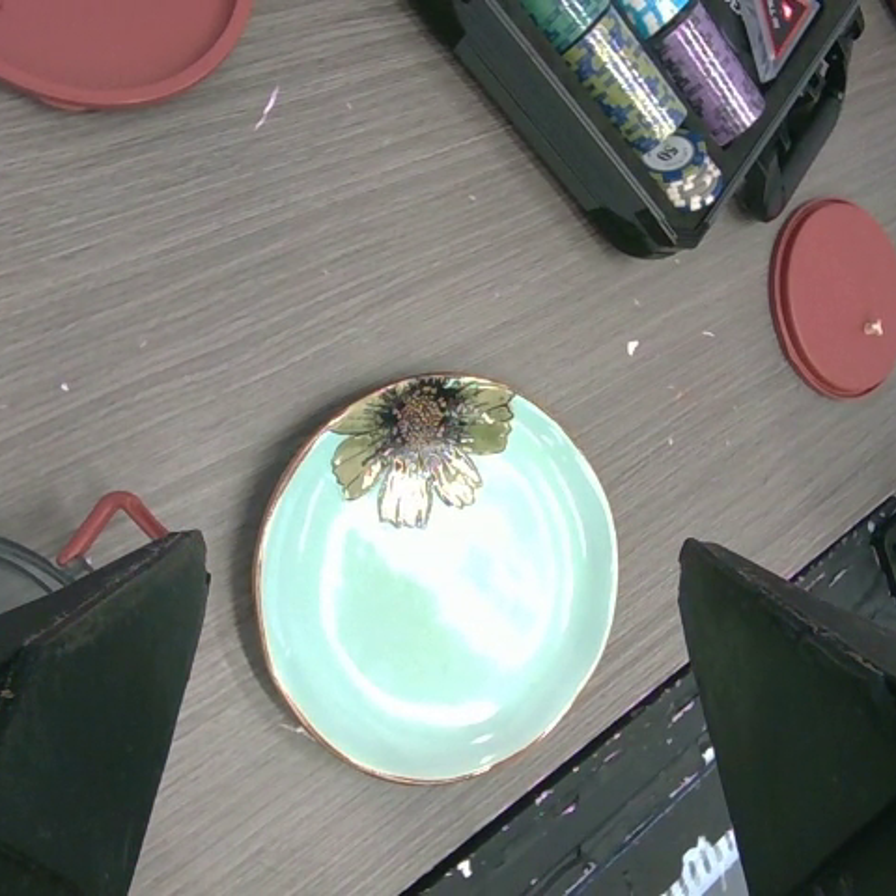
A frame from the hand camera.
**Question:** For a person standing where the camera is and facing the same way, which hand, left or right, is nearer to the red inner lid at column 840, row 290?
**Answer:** Right

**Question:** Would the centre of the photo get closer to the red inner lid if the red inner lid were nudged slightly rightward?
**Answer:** No

